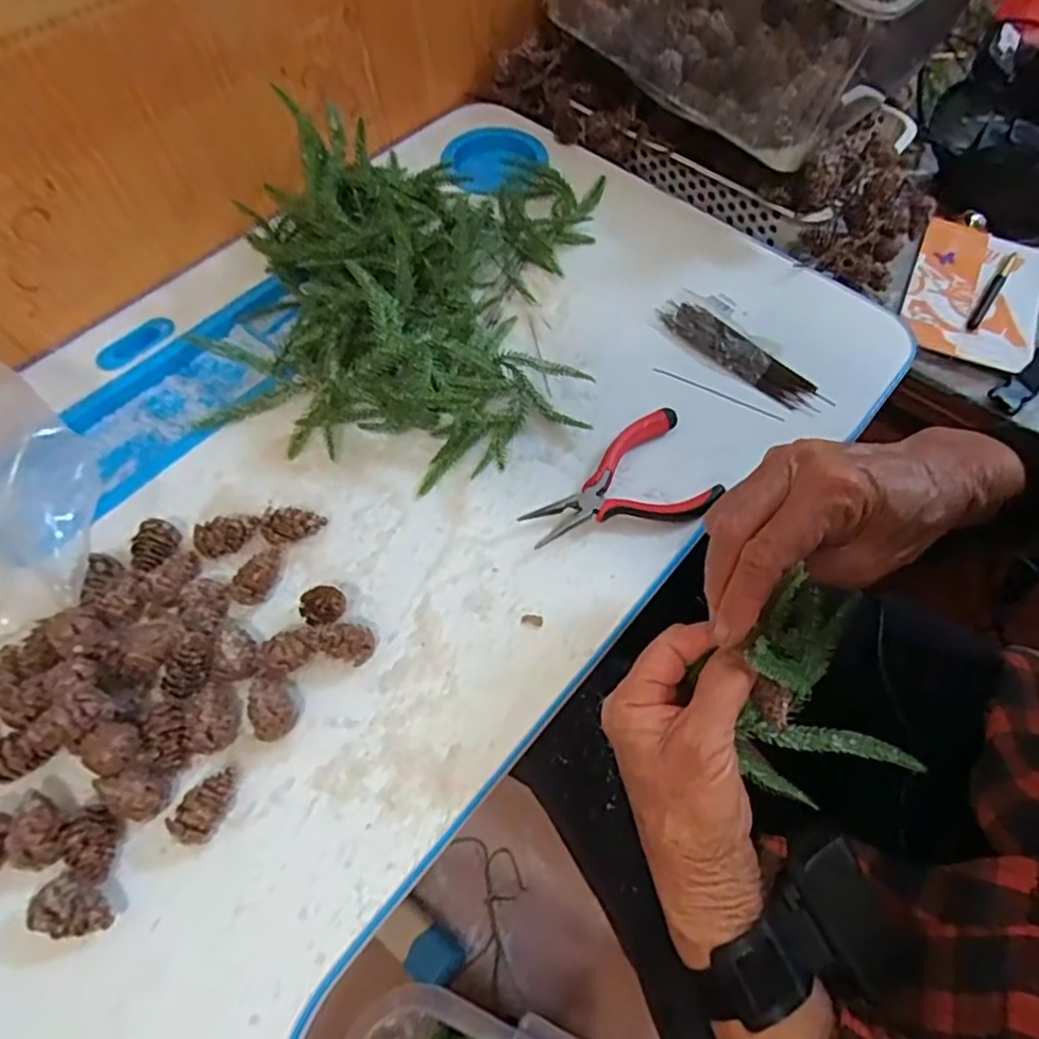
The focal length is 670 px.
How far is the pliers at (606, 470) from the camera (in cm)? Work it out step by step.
Edges: (519, 521), (677, 419)
Real span across the line of sight ≈ 12.2 cm
Span in the image = √((677 - 519)² + (521 - 419)²) = 188 px
Depth = focal length × real span / span in the image = 670 × 12.2 / 188 = 43.5 cm
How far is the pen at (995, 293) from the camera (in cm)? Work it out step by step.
Edges: (1014, 253), (967, 332)
Real span across the line of sight ≈ 9.5 cm
Span in the image = √((1014 - 967)² + (332 - 253)²) = 92 px
Depth = focal length × real span / span in the image = 670 × 9.5 / 92 = 69.2 cm
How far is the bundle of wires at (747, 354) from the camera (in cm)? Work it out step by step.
Edges: (665, 306), (807, 400)
Real span across the line of sight ≈ 12.8 cm
Span in the image = √((807 - 665)² + (400 - 306)²) = 170 px
Depth = focal length × real span / span in the image = 670 × 12.8 / 170 = 50.4 cm
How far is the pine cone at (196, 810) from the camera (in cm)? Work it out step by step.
Edges: (234, 768), (178, 842)
Real span across the line of sight ≈ 4.6 cm
Span in the image = √((234 - 178)² + (842 - 768)²) = 93 px
Depth = focal length × real span / span in the image = 670 × 4.6 / 93 = 33.1 cm
